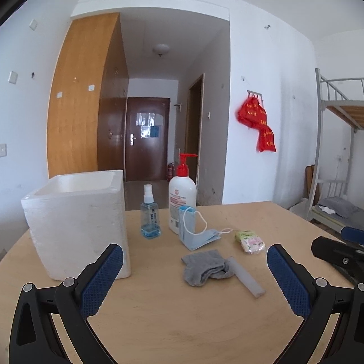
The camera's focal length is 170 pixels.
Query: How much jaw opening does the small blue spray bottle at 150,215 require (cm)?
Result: 4.1
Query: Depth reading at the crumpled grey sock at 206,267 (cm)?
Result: 28.4
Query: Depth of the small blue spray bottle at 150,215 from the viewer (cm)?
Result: 38.7
